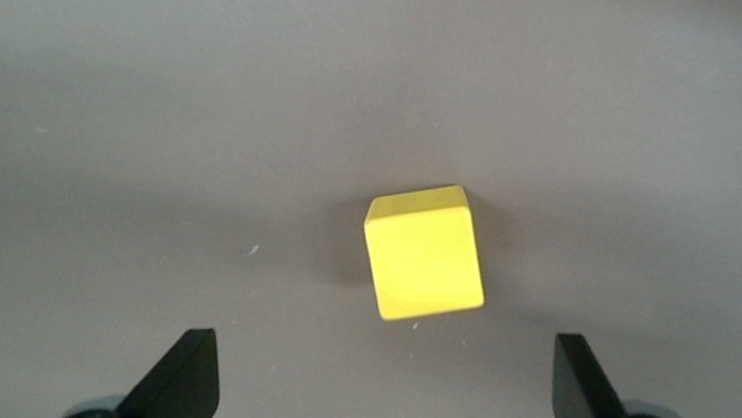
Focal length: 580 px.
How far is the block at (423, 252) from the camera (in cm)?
27.1
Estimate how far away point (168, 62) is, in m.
0.301
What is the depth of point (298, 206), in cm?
31.1
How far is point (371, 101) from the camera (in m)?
0.303
